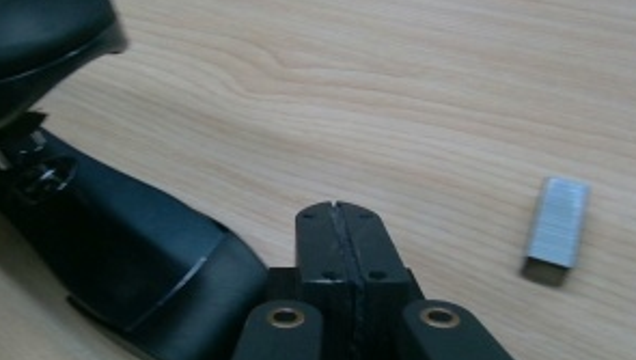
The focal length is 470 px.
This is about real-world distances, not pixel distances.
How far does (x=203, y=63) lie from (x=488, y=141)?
153 mm

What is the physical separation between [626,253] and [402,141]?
0.282 feet

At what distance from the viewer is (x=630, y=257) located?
0.145 metres

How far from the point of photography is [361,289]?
0.073m

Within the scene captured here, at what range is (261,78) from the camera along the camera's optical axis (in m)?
0.238

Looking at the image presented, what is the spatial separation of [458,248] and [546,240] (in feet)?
0.085

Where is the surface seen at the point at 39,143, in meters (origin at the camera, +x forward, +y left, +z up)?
(0.182, 0.111, 0.015)

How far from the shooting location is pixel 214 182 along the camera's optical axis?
19.0 cm

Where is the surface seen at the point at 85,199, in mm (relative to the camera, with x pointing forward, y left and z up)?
(170, 87, -7)

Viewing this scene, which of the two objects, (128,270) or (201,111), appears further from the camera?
(201,111)

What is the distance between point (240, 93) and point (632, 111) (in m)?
0.167

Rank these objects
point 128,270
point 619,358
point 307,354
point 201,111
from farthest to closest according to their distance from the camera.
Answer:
point 201,111
point 128,270
point 619,358
point 307,354

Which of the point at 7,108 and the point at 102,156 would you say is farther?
the point at 102,156

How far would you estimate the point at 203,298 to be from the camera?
0.451 feet

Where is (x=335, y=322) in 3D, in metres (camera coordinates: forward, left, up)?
(0.074, -0.003, -0.023)

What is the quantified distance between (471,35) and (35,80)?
0.216 metres

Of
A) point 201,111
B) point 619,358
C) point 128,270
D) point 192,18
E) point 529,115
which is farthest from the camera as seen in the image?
point 192,18

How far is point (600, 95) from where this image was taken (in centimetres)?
19.9

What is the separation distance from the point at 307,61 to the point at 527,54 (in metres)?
0.104

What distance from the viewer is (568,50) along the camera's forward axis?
0.735ft

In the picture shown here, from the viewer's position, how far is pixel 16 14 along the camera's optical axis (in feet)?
0.248

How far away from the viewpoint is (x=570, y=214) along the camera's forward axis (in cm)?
14.8

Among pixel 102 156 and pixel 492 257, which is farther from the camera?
pixel 102 156
